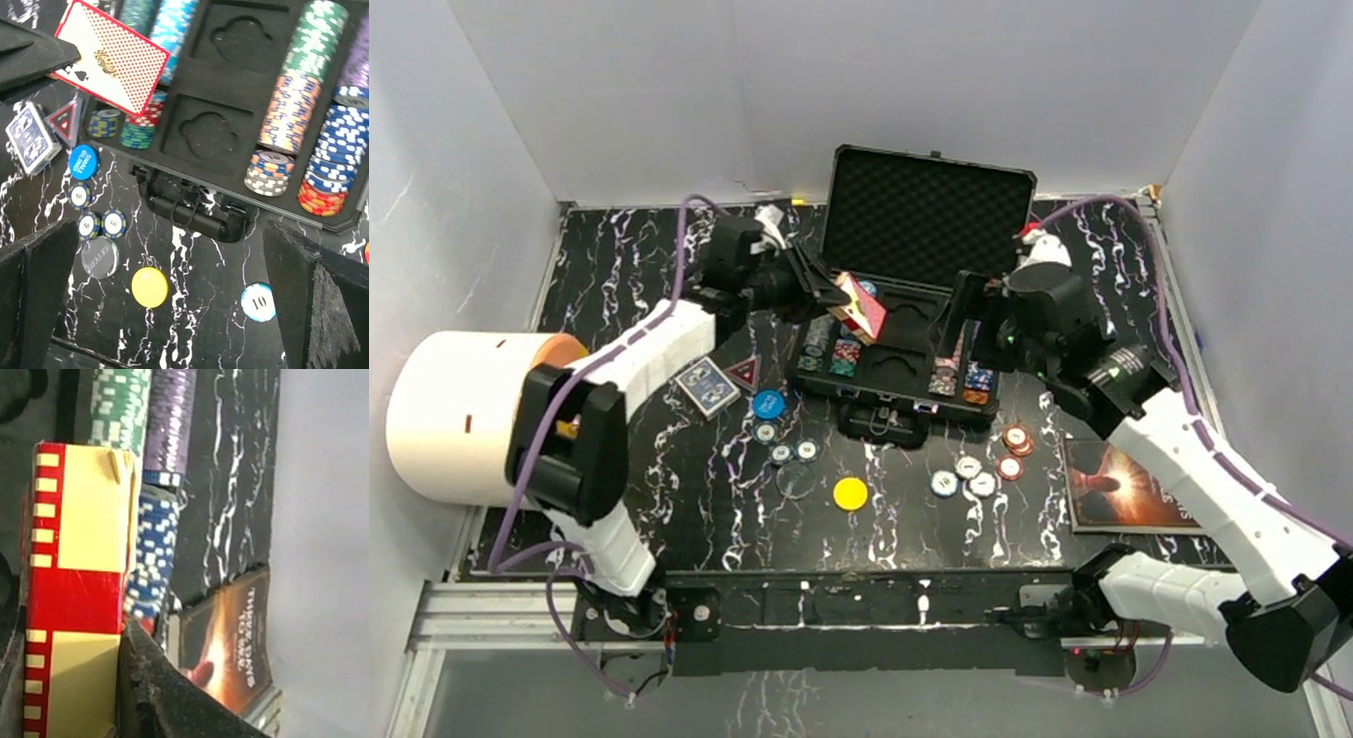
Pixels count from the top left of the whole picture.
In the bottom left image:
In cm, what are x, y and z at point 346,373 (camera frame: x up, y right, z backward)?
(19.4, 17.2, -69.7)

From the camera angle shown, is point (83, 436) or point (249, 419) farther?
point (249, 419)

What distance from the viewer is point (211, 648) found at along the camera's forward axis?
60.8 cm

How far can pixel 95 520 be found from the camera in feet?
0.41

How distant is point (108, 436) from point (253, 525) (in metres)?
0.38

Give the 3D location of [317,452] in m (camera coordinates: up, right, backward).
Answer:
(0.114, 0.147, -0.731)

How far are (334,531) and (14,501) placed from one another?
1.748 ft

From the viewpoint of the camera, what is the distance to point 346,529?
2.417 ft

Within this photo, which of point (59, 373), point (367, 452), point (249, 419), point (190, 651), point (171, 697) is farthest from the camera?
point (367, 452)

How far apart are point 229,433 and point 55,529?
479 mm

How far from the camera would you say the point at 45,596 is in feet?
0.40

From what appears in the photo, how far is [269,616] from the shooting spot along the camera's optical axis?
31.82 inches

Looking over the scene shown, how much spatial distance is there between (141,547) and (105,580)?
0.786ft

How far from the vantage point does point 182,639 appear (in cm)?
55.0

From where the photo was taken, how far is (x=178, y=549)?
53.4 centimetres

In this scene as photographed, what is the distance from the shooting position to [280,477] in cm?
75.2

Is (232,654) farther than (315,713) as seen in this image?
No
